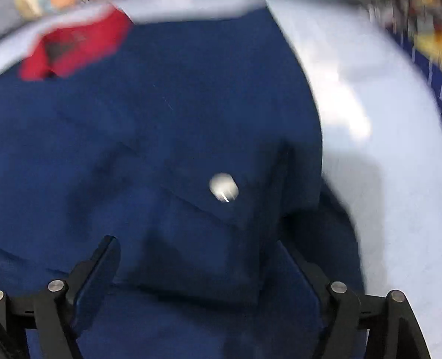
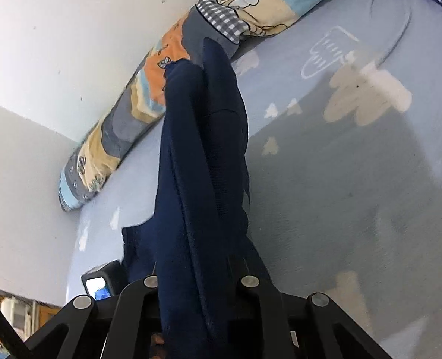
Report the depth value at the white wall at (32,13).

61.7cm or so.

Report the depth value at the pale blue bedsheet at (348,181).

The depth is 20.8cm.

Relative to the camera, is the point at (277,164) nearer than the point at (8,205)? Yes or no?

Yes.

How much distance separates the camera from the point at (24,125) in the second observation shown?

The camera is 107.8cm from the point at (24,125) in the second observation shown.

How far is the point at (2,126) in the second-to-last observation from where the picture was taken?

Estimated at 17.2cm.

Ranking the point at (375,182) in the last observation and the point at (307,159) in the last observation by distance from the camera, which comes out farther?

I think the point at (307,159) in the last observation.

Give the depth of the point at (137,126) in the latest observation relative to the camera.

Approximately 70.7cm.

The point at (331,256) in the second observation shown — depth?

It's about 19.1cm away.

